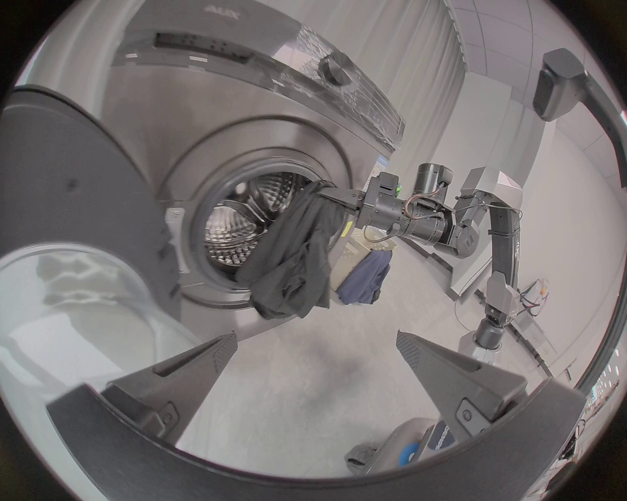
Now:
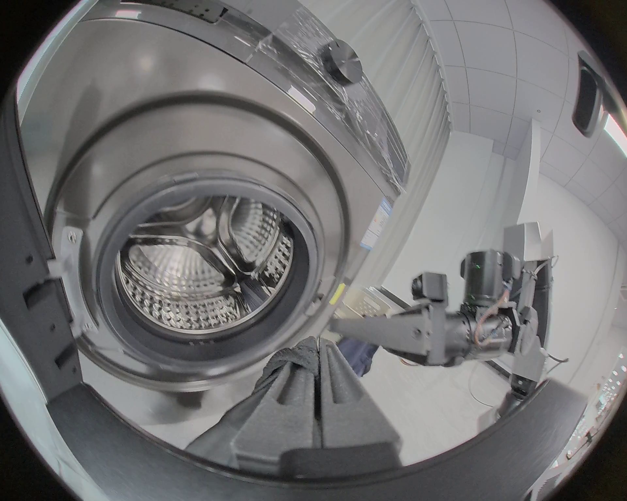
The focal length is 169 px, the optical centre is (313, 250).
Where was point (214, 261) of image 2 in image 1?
[248, 214]
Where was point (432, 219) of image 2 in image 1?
[445, 162]
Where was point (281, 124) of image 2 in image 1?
[300, 123]
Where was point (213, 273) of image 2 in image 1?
[247, 223]
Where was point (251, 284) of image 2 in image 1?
hidden
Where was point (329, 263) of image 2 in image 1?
hidden
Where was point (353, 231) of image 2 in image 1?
[355, 182]
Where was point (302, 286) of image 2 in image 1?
hidden
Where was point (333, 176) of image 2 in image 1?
[337, 148]
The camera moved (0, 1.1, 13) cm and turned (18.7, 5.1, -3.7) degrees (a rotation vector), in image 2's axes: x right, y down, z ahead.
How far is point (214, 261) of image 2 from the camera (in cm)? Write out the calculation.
Same point in image 1: (248, 214)
Lens distortion: too large to triangulate
Depth by eye ~ 46.5 cm
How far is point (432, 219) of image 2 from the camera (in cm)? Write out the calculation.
Same point in image 1: (445, 162)
Lens distortion: too large to triangulate
Depth by eye ~ 196.7 cm
